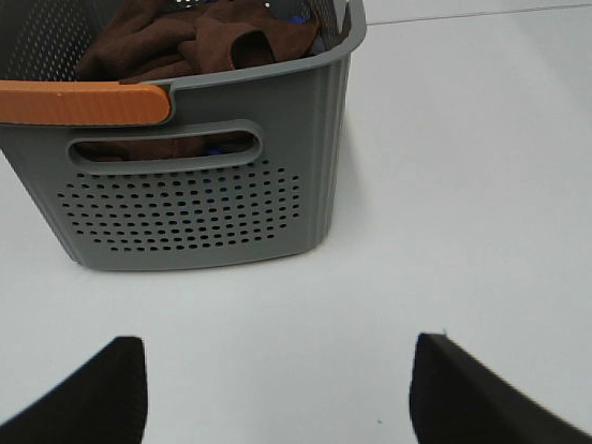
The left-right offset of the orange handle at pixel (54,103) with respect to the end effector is 122 millimetres to the left.
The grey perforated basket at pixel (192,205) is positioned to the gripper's left.
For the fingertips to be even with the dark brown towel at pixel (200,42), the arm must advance 330 millimetres.
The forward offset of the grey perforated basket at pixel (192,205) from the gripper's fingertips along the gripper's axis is 261 millimetres.
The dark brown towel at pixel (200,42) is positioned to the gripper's left.
